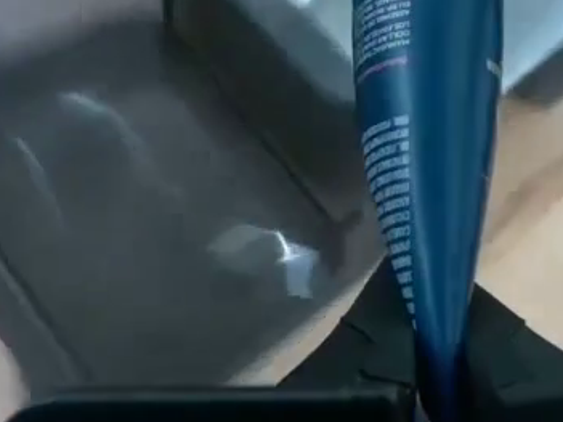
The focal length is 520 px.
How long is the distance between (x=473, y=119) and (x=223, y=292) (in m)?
0.167

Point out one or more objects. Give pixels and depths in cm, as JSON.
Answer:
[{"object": "dark blue tube", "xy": [427, 105], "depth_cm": 8.0}]

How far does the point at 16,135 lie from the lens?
24.5cm

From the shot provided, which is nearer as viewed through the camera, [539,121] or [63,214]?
[63,214]

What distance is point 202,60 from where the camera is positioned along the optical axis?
0.894 feet

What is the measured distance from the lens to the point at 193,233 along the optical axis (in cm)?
23.9

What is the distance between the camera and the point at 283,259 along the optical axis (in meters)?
0.240

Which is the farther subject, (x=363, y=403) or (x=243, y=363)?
(x=243, y=363)

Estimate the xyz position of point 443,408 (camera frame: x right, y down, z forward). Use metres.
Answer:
(0.023, 0.028, 0.073)

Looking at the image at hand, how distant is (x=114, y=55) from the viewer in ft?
0.880

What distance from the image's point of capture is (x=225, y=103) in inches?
10.54

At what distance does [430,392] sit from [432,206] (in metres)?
0.027

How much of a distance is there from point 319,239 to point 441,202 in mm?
170

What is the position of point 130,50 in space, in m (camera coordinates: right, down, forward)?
(-0.074, -0.080, 0.270)

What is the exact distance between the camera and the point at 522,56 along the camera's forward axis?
0.852 ft

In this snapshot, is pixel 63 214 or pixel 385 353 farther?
pixel 63 214

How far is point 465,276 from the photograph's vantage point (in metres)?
0.076

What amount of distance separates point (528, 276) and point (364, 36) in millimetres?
211
